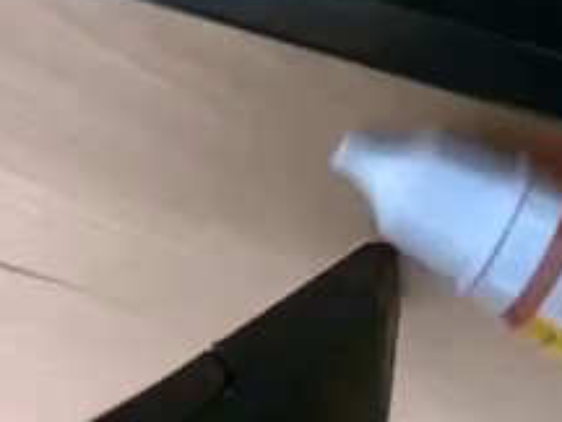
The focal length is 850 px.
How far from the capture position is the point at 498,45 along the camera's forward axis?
0.086 meters

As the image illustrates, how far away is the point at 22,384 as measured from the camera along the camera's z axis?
0.440 ft

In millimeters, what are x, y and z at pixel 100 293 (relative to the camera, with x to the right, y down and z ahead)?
(-23, 11, 124)

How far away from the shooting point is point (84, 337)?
0.128 metres

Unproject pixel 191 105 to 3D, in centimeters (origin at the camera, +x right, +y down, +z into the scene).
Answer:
(-1.0, -1.3, 10.9)

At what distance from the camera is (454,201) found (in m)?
0.092

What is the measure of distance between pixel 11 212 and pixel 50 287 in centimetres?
1.2

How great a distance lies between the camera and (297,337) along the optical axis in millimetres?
80

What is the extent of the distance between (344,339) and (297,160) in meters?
0.033

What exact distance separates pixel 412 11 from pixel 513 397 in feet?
0.181

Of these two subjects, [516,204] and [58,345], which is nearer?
[516,204]

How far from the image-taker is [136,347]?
126 mm

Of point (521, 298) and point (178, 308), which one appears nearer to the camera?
point (521, 298)

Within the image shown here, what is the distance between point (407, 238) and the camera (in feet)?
0.316

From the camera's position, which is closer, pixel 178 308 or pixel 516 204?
pixel 516 204

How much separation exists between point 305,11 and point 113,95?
0.031m

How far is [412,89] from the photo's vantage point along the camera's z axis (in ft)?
0.325

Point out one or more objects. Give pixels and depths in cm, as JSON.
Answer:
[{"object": "orange label", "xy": [558, 277], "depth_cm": 8.7}]
